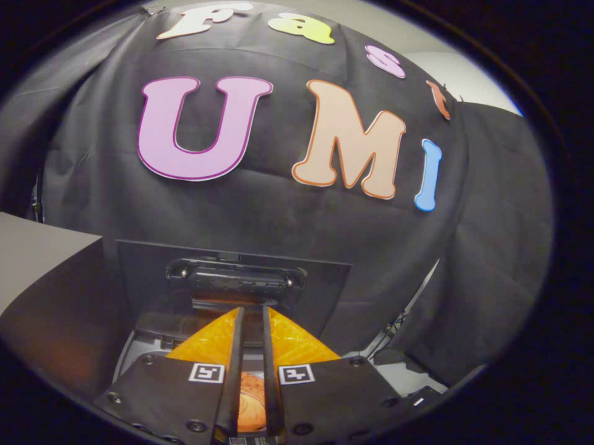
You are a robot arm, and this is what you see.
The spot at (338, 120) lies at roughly 39.0cm from the camera.
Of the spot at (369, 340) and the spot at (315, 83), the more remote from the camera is the spot at (369, 340).
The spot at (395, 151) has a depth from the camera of 47.7cm.
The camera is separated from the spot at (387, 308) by 68.9cm.
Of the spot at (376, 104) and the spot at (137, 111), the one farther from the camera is the spot at (376, 104).
